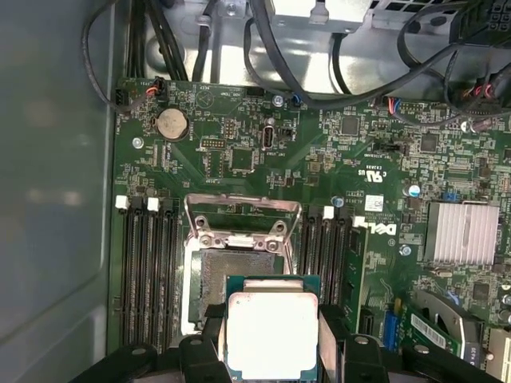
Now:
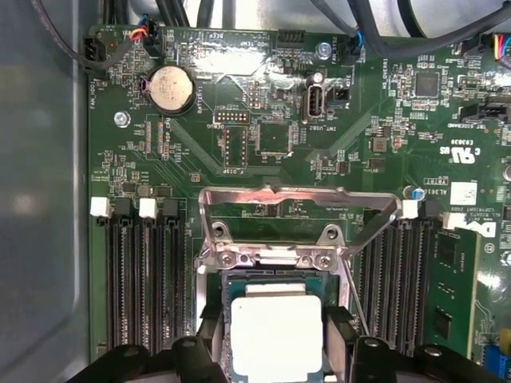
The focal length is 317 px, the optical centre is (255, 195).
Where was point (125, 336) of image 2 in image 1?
[133, 292]
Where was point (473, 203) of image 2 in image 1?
[381, 210]
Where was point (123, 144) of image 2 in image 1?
[138, 160]
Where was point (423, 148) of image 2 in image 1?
[346, 170]
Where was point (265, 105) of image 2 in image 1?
[236, 137]
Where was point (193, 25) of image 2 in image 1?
[190, 77]
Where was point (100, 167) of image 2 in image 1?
[121, 175]
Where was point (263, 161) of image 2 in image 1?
[234, 175]
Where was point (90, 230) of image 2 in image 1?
[113, 216]
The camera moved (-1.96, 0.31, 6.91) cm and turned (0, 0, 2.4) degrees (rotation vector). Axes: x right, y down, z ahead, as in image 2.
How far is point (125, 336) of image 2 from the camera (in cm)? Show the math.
Same point in image 1: (133, 292)
Lens distortion: small
Without the rotation = (133, 292) rotated by (0, 0, -2.4) degrees = (137, 297)
Parallax in y = 297 − 336 = -39 px
Pixels from centre = 297 − 195 = 102 px
Depth = (focal length × move down − pixels from centre × move ahead) ÷ parallax = (317 × 0.31 − 102 × 6.91) ÷ (-39) = (98.27 − 704.82) ÷ (-39) = -606.55 ÷ (-39) = 15.6 cm
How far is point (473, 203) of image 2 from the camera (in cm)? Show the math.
Same point in image 1: (381, 210)
Lens distortion: small
Without the rotation = (381, 210) rotated by (0, 0, -2.4) degrees = (382, 205)
Parallax in x = 382 − 473 = -91 px
Pixels from centre = 382 − 255 = 127 px
Depth = (focal length × move right − pixels from centre × move ahead) ÷ parallax = (317 × (-1.96) − 127 × 6.91) ÷ (-91) = (-621.32 − 877.57) ÷ (-91) = -1498.89 ÷ (-91) = 16.5 cm
